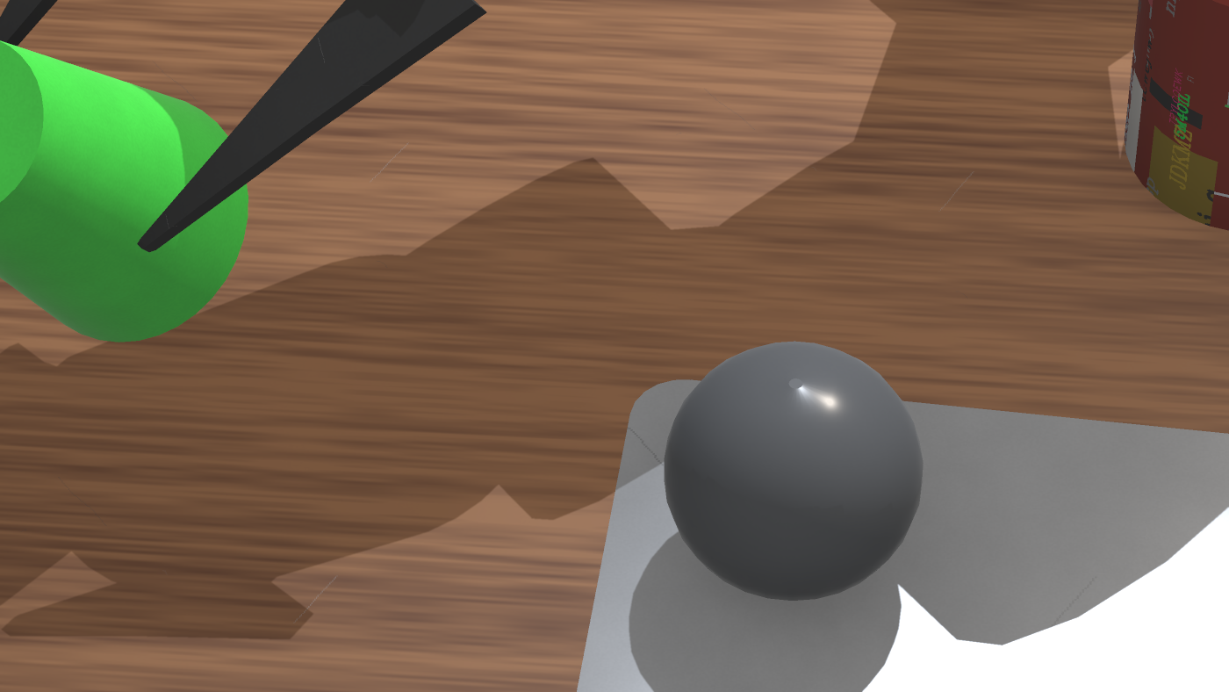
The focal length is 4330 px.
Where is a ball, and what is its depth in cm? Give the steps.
Pixel: (793, 471)
Endpoints: (664, 471), (922, 471)
Apparent size = 922 - 664 = 258 px
Actual size ~ 6.6 cm
Depth = focal length * actual size / apparent size = 4330 * 6.6 / 258 = 110.8 cm
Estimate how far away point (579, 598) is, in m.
1.130
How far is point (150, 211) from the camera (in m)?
1.102
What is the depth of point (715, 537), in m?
1.094
